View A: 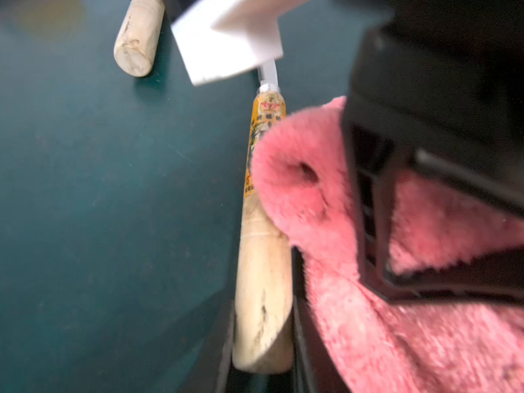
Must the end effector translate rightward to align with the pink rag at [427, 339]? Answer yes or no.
yes
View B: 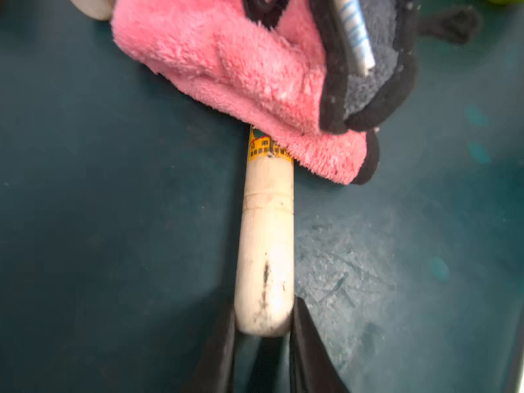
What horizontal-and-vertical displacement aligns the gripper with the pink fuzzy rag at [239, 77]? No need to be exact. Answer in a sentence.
The offset is 1 cm to the left and 9 cm up.
